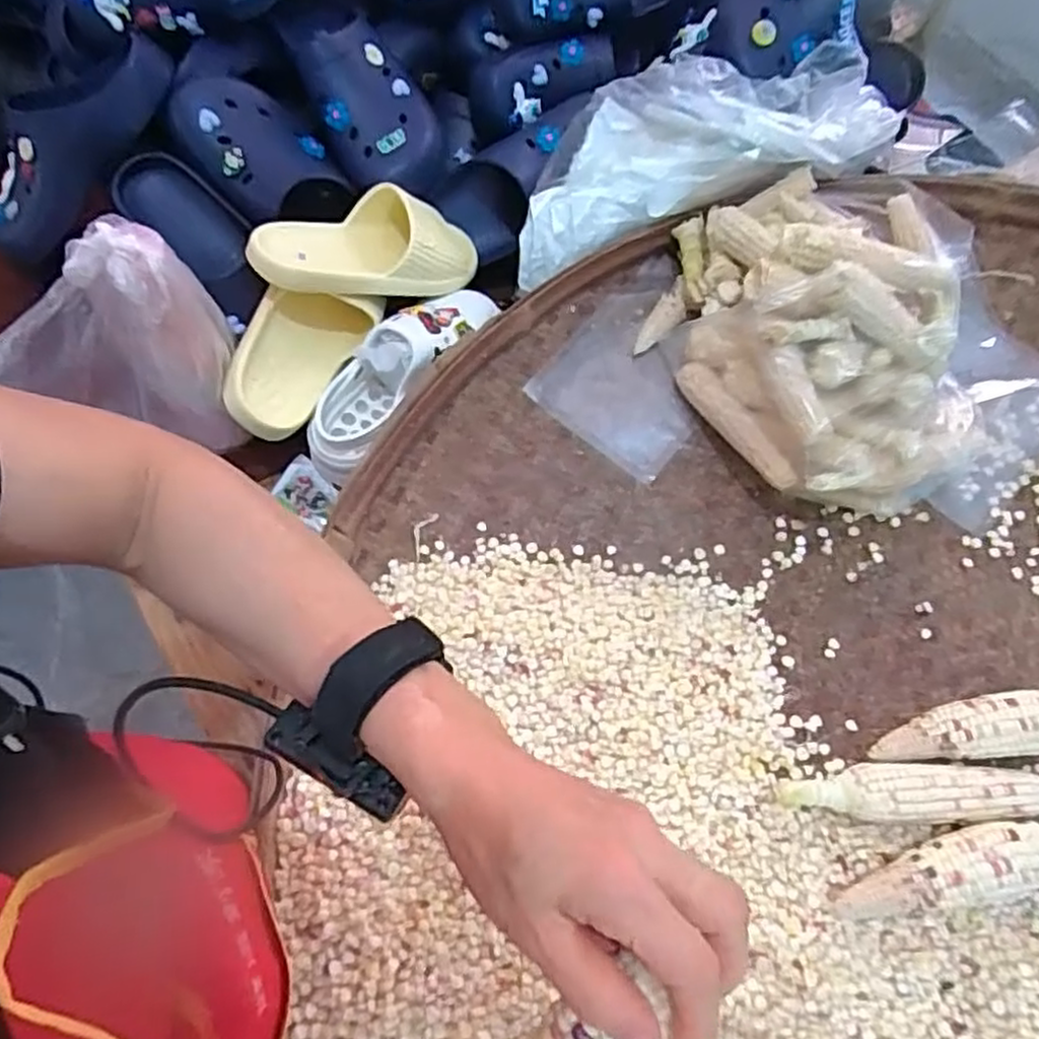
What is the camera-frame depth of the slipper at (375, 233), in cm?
70.7
